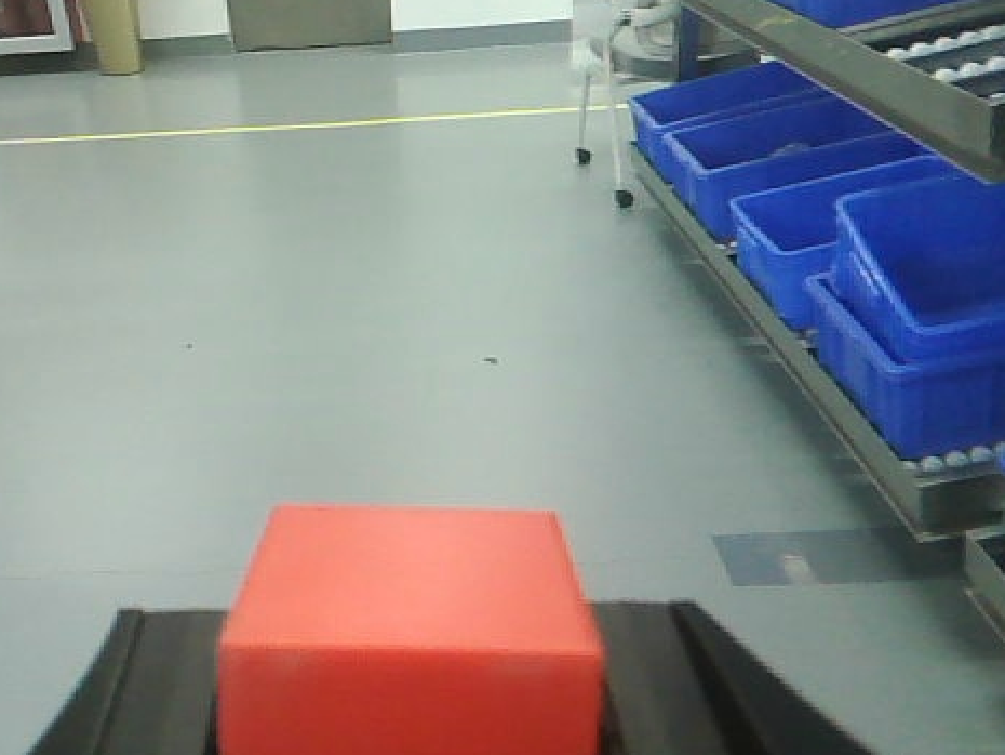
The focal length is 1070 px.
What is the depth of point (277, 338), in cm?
251.2
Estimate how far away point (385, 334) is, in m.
2.49
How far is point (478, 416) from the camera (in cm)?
212.6
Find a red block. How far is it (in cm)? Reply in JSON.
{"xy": [411, 671], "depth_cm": 9.1}
